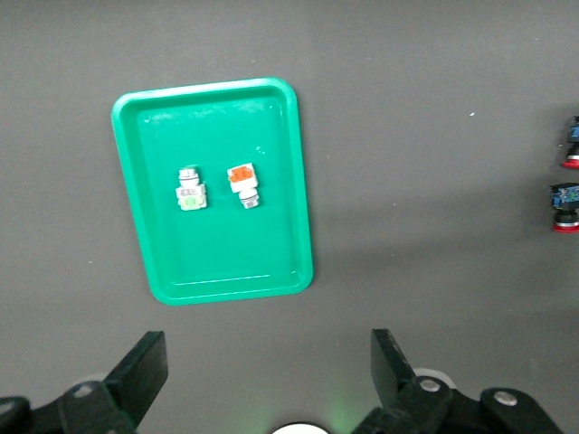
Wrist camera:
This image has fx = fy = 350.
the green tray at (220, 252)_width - 26 cm
